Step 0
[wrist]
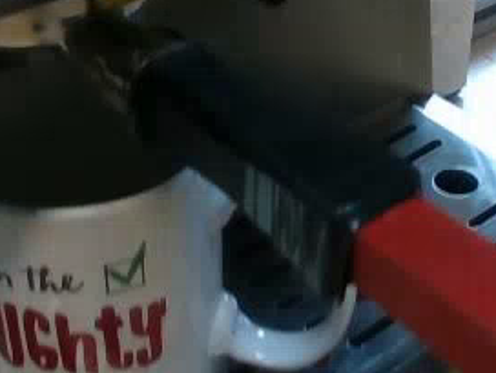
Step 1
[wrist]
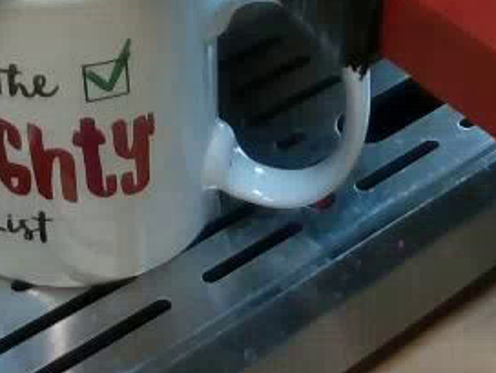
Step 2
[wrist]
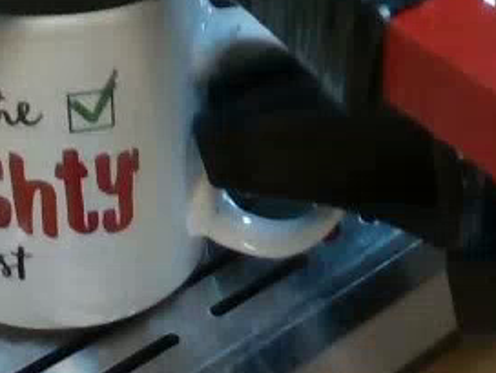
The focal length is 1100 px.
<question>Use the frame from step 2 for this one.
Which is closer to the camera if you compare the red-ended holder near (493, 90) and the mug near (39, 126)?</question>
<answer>The red-ended holder.</answer>
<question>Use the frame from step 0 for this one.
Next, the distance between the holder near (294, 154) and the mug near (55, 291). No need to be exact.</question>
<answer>11 cm.</answer>
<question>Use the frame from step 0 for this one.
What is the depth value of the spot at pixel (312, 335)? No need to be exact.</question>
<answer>36 cm.</answer>
